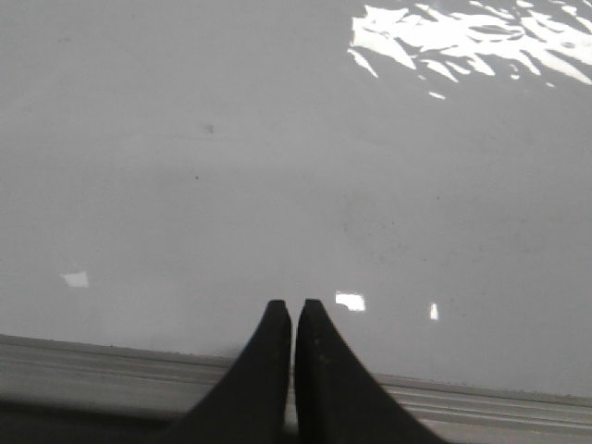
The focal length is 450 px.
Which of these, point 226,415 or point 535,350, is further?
point 535,350

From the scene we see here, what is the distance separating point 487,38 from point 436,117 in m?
0.037

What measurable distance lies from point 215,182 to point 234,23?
0.058 m

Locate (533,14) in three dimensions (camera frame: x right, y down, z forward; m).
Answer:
(0.087, -0.069, 0.169)

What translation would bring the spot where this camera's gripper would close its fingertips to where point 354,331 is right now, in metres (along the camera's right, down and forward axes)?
(0.020, 0.010, 0.037)

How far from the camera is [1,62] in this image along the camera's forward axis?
165mm

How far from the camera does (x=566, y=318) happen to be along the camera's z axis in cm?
15.0

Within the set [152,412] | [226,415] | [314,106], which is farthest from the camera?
[314,106]

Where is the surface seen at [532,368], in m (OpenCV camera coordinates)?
(0.077, 0.054, 0.150)

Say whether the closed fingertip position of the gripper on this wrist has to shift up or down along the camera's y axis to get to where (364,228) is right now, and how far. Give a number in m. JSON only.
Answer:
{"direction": "up", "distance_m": 0.025}

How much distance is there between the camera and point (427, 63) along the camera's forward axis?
0.164 m

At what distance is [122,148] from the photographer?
161 millimetres

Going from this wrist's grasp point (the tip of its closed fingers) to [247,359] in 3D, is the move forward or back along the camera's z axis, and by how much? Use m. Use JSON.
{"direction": "back", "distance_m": 0.033}

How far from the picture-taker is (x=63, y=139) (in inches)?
6.37

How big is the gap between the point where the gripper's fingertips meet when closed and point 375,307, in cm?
4.6

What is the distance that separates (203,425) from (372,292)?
98 mm

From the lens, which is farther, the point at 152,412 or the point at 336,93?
the point at 336,93

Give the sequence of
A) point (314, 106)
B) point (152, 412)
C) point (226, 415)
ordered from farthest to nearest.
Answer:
point (314, 106)
point (152, 412)
point (226, 415)

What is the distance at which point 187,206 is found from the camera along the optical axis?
15.9cm

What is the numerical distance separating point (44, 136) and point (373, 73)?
0.118m

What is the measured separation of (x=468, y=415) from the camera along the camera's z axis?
14.7 cm

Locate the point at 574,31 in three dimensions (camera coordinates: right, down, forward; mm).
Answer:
(101, -63, 168)

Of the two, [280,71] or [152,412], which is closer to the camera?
[152,412]

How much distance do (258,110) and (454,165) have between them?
7.0cm

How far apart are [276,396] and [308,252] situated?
8.5 centimetres

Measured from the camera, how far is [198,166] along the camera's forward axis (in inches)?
6.29

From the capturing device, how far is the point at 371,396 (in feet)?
0.241
